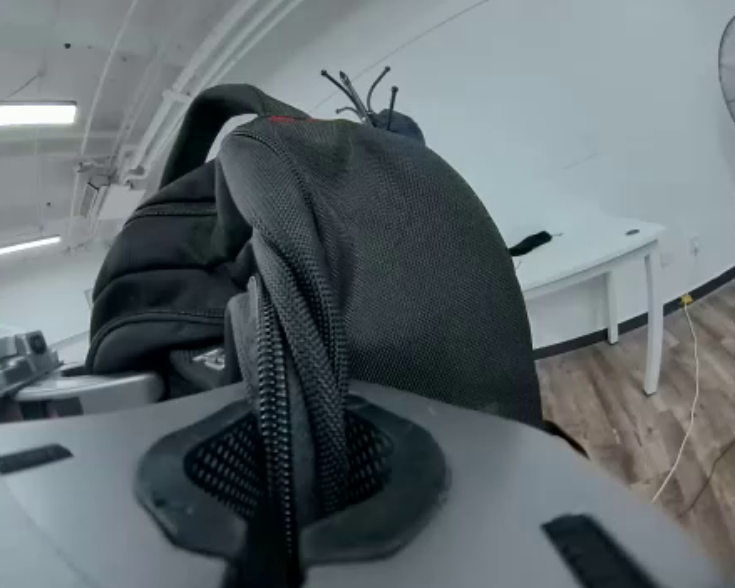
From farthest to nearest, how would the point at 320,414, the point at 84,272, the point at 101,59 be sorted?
1. the point at 84,272
2. the point at 101,59
3. the point at 320,414

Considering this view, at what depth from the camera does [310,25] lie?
4.073 ft

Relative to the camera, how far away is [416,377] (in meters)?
0.116

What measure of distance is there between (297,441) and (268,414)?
1.3 cm

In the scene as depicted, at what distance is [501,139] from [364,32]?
44.91 inches

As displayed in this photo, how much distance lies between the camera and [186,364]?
12.8 centimetres

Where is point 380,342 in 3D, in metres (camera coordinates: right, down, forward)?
(0.006, 0.021, 0.112)

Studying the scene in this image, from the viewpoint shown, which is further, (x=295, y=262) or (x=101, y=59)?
(x=101, y=59)

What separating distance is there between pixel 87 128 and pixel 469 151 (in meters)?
3.016

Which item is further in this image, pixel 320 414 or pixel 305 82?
pixel 305 82

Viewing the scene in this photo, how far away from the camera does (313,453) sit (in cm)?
8.0

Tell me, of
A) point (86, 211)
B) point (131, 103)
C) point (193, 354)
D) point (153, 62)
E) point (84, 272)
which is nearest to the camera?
point (193, 354)

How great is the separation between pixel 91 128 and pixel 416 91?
3232 mm

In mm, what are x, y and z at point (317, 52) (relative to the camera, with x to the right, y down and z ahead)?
(-268, -1731, 1326)

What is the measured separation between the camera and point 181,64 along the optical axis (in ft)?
4.375

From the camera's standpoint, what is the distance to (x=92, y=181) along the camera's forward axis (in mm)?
1640

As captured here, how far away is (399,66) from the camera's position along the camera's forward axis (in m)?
1.232

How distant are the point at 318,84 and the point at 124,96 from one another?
222.1cm

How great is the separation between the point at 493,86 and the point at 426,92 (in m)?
0.389

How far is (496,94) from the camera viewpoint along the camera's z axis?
113.7cm

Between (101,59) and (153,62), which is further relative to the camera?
(153,62)

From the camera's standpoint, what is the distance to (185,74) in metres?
1.074

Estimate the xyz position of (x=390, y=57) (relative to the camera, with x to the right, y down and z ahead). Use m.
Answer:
(0.233, -1.457, 1.223)
